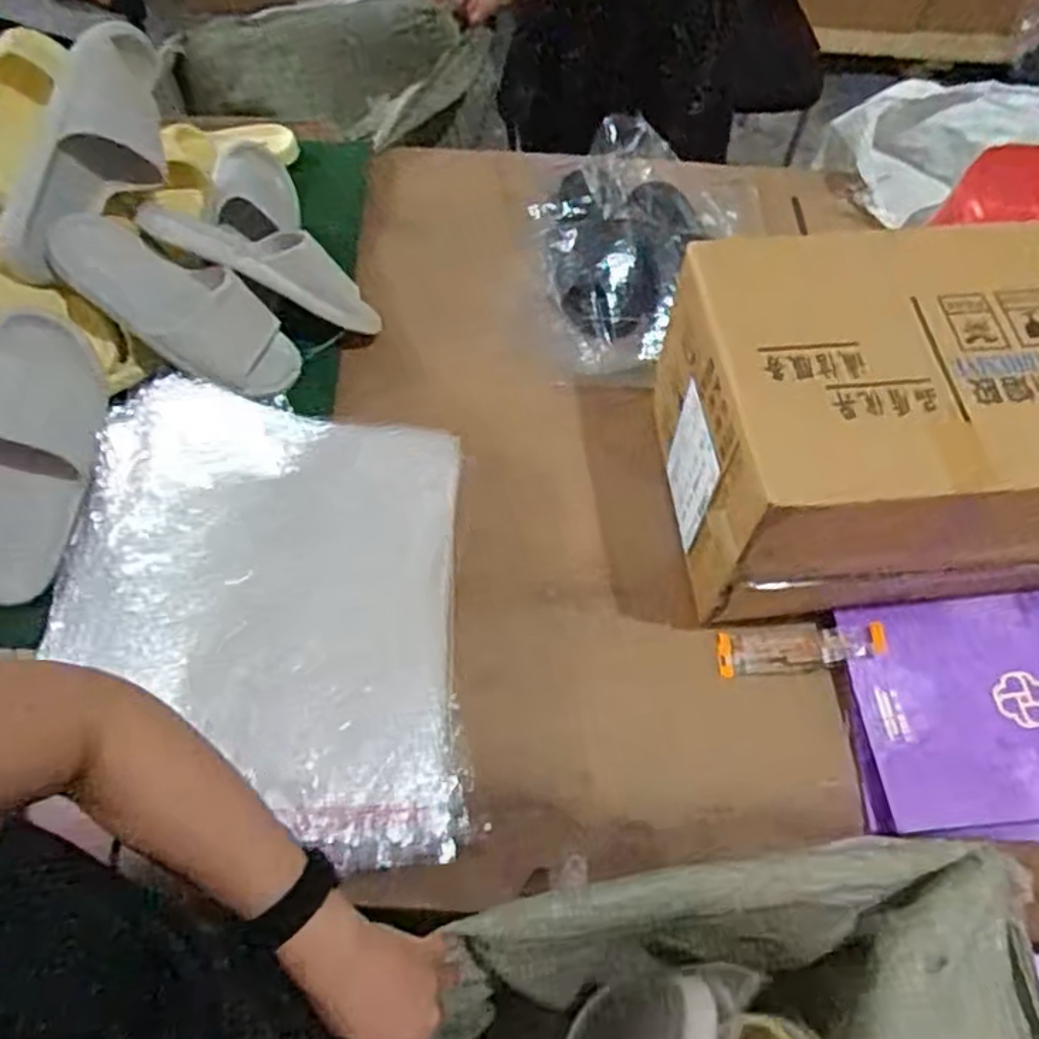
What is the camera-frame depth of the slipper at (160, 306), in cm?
86.7
